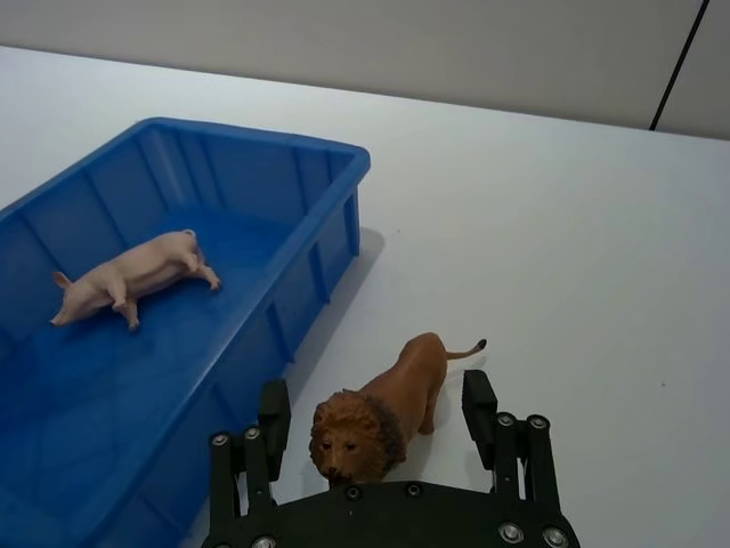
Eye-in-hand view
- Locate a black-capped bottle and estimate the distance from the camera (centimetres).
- Black-capped bottle not visible
